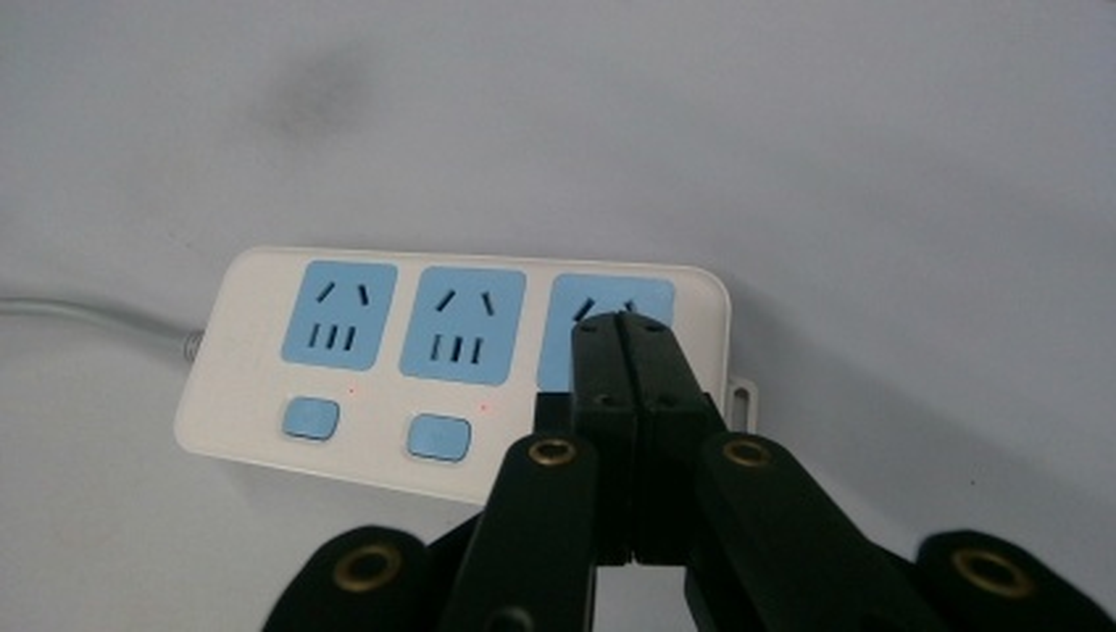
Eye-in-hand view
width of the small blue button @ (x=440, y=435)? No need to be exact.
11 millimetres
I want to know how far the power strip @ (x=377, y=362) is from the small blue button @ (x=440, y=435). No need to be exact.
31 millimetres
